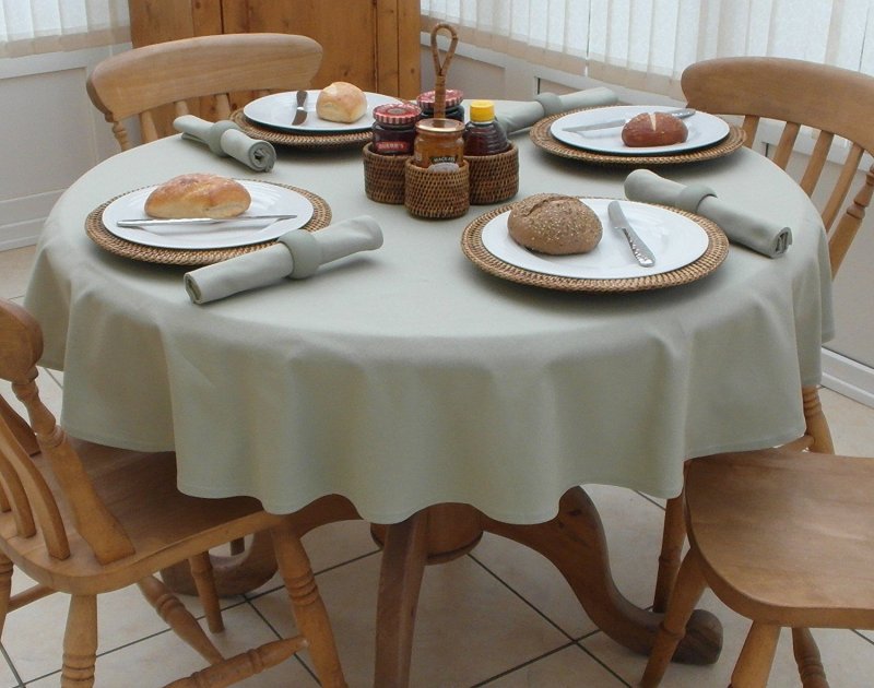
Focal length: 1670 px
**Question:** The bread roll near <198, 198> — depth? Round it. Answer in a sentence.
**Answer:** The bread roll near <198, 198> lies at roughly 209 centimetres from the camera.

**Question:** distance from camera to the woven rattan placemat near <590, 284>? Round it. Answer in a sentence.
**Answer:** Measured from the camera, the woven rattan placemat near <590, 284> is 189 centimetres away.

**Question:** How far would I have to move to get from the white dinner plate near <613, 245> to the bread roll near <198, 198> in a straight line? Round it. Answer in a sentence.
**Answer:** The Euclidean distance from the white dinner plate near <613, 245> to the bread roll near <198, 198> measures 52 centimetres.

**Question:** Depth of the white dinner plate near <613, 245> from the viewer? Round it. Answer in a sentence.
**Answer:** The camera sees the white dinner plate near <613, 245> at a depth of 202 centimetres.

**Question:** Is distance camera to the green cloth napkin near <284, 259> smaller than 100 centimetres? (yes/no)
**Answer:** No

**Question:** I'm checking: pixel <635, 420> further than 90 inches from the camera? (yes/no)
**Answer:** No

